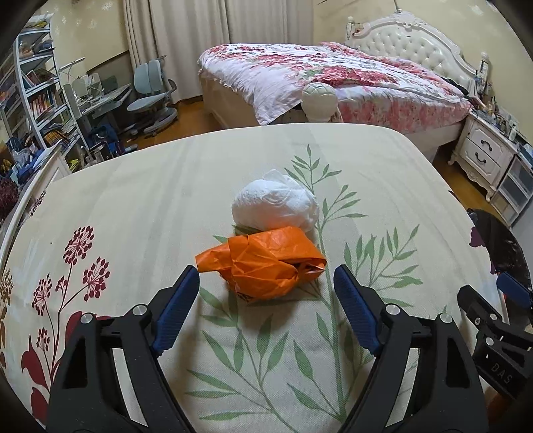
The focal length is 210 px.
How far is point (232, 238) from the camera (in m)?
0.099
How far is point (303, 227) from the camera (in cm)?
12.8
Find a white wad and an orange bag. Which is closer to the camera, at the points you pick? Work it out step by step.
White wad: at (275, 205), depth ≈ 12.5 cm
Orange bag: at (263, 261), depth ≈ 9.6 cm
Compare the depths: 9.6 < 12.5
Closer: orange bag
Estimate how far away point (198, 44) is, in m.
1.773
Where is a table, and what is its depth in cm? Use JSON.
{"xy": [140, 187], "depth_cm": 20.5}
